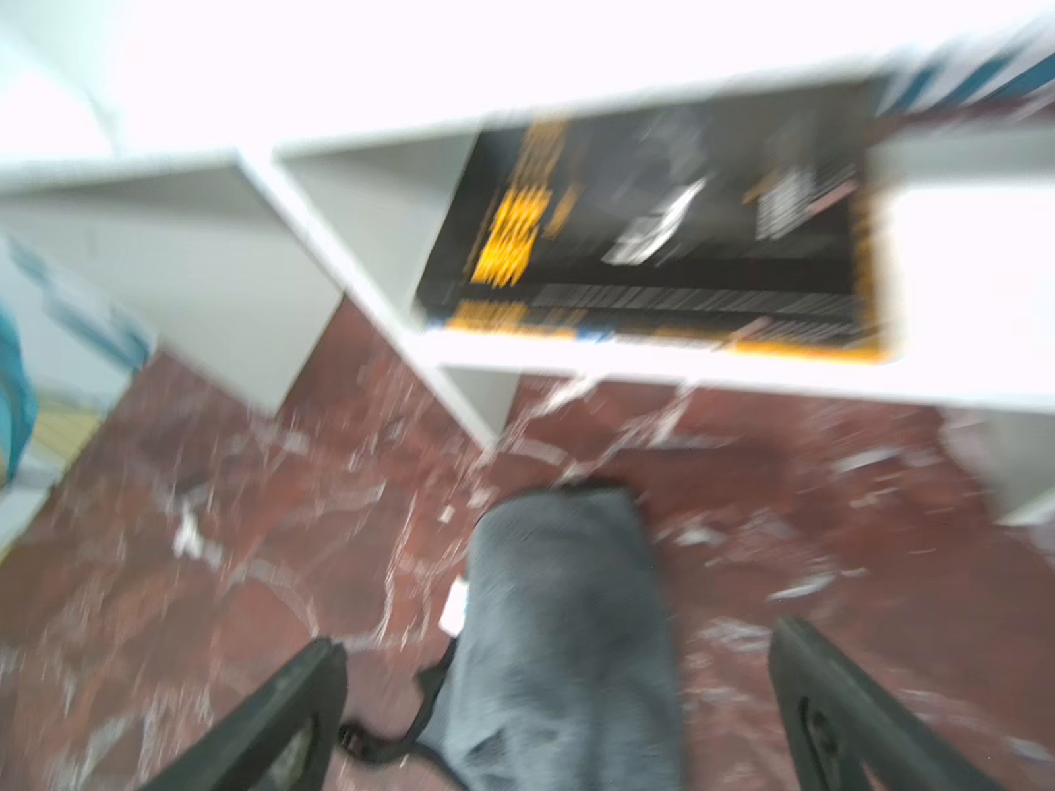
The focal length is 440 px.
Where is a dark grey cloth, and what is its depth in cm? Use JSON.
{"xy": [556, 712], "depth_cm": 18.7}
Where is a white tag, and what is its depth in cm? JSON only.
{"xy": [446, 619], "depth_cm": 30.1}
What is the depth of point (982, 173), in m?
0.196
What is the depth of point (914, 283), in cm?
18.6
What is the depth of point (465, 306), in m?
0.236
